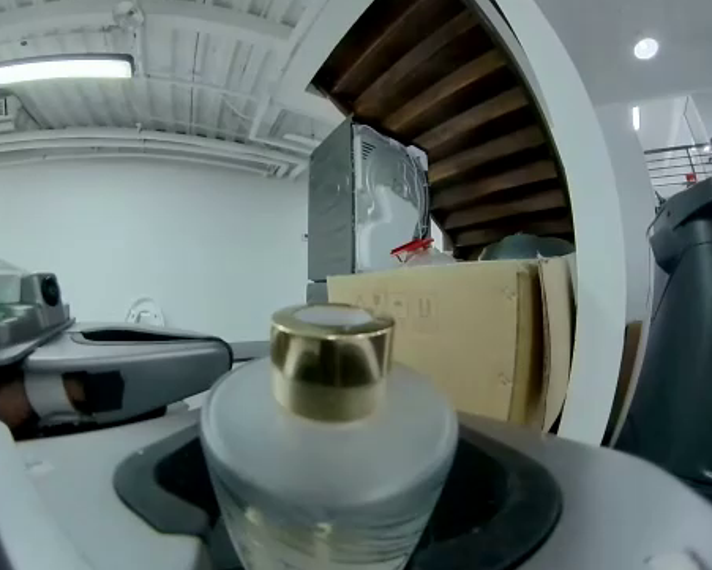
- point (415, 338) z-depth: 42 cm
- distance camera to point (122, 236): 170 cm
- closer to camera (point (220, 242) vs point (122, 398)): Point (122, 398)
